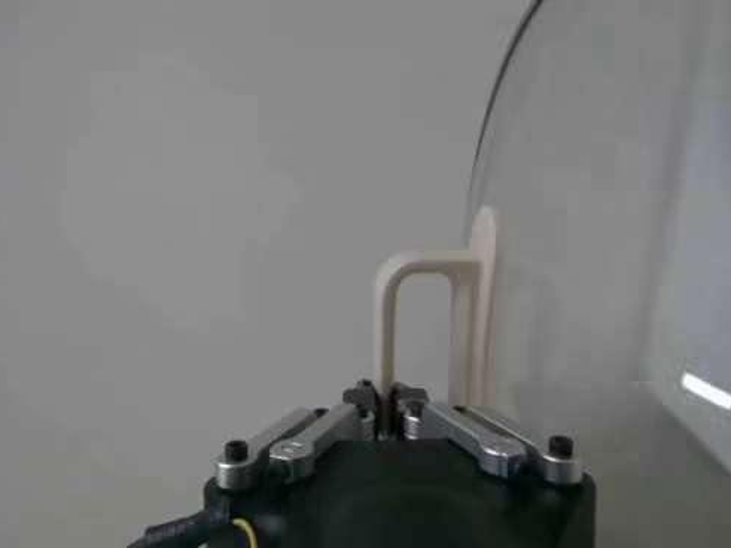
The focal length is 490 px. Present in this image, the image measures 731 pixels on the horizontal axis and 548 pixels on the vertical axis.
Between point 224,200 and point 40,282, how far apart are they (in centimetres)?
24.7

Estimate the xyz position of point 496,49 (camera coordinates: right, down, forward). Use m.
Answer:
(0.127, -0.217, 0.476)

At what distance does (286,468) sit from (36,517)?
2.350 feet

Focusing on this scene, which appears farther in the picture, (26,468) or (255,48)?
(26,468)

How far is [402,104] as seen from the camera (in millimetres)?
491

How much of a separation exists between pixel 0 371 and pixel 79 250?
0.204 meters

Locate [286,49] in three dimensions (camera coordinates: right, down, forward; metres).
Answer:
(-0.078, -0.220, 0.480)

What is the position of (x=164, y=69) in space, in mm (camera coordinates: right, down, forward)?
(-203, -206, 490)

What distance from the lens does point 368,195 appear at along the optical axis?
1.701 ft

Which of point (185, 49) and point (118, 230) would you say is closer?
point (185, 49)

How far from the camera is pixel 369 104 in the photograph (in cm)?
49.3

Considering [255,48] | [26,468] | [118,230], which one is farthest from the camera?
[26,468]

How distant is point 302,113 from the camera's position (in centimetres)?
49.7

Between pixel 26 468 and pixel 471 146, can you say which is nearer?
pixel 471 146

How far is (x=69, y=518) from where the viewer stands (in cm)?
65.6

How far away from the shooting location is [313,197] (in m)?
0.521

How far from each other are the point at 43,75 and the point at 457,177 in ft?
1.442

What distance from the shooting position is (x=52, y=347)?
0.585 meters

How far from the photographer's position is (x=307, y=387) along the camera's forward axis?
0.585 meters

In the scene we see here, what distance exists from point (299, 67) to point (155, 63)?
0.147 metres

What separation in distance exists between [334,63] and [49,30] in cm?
28.8

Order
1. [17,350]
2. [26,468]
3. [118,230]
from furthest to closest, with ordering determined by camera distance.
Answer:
1. [26,468]
2. [17,350]
3. [118,230]

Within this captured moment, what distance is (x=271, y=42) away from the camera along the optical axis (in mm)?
479
